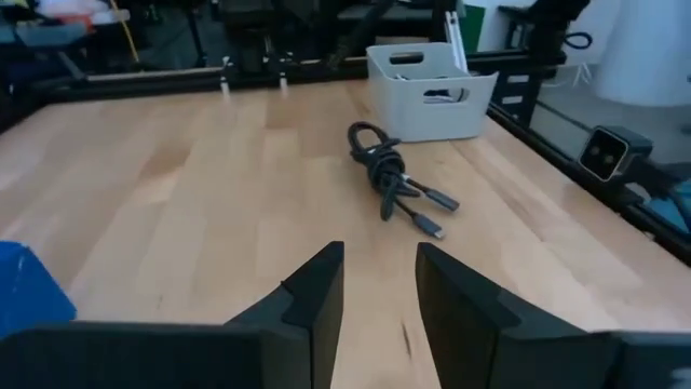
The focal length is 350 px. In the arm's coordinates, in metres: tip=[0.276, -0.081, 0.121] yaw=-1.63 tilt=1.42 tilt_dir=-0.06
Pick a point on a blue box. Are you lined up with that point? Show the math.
Blue box: at (35, 303)
Going straight down, the gripper lands: below the picture
Error right in the picture ≈ -0.207 m
Error up in the picture ≈ 0.071 m
Picture right, in the arm's axes = (cos(yaw), sin(yaw)) = (cos(-1.63), sin(-1.63)) = (-0.059, -0.998)
Picture up, in the arm's axes = (-sin(yaw), cos(yaw)) = (0.998, -0.059)
Move = error right * picture right + error up * picture up = -0.207 * (-0.059, -0.998) + 0.071 * (0.998, -0.059) = (0.083, 0.202) m
Target = tip + move = (0.276, -0.081) + (0.083, 0.202) = (0.359, 0.121) m
Distance to move = sqrt(0.083^2 + 0.202^2) = 0.218 m
Lined up (within 0.02 m)? 0.218 >= 0.02, so no
